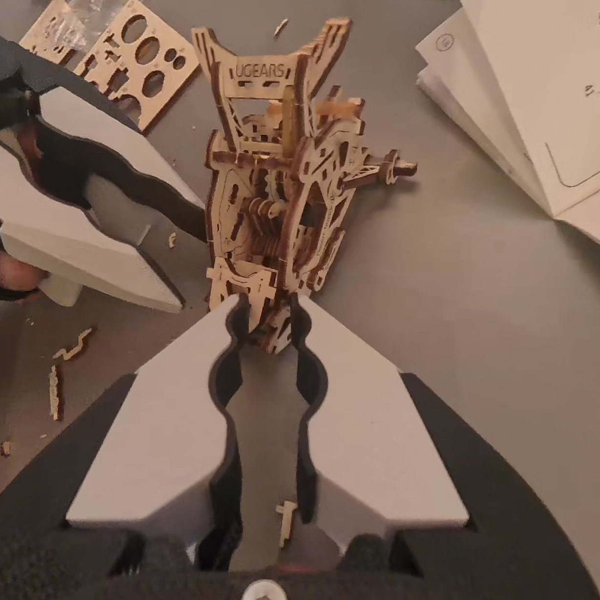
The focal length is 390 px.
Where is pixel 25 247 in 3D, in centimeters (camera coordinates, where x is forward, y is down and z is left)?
(13.1, -1.7, 9.5)

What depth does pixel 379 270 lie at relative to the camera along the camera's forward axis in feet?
0.546

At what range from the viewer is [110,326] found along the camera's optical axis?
21.4cm

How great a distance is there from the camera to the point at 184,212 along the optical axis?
0.171 m

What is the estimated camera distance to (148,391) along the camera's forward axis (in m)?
0.084

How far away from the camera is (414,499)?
65 mm

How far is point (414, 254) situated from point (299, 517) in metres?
0.113

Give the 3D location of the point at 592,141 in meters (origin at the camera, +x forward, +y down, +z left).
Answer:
(0.135, -0.048, -0.091)

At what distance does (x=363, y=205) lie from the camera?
17.9 cm

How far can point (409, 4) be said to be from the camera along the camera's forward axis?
0.678 feet

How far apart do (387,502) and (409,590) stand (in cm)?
1.6

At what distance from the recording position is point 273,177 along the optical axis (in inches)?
5.84

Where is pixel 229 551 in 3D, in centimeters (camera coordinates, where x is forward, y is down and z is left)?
(14.8, 10.2, 2.8)

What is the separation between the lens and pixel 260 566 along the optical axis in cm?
14.2

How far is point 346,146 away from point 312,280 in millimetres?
50
